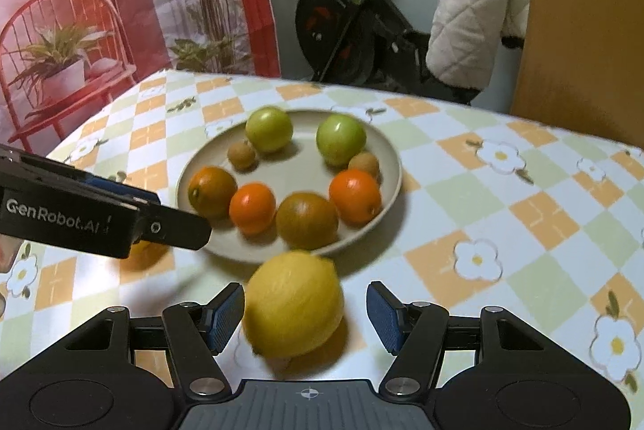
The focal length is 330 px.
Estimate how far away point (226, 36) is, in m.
0.983
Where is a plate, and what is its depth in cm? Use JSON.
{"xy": [299, 167], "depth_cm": 31.7}
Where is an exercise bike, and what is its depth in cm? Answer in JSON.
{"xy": [356, 39], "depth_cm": 110.3}
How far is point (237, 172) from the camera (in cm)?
32.2
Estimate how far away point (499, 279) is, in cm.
21.0
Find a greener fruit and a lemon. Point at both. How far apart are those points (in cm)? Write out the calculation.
Greener fruit: pixel (341, 133), depth ≈ 28.4 cm
Lemon: pixel (294, 294), depth ≈ 16.9 cm
Gap across the image ≈ 11.7 cm
Depth gap = 28.4 − 16.9 = 11.5 cm
Total distance = √(gap across the image² + depth gap²) = √(11.7² + 11.5²) = 16.4 cm
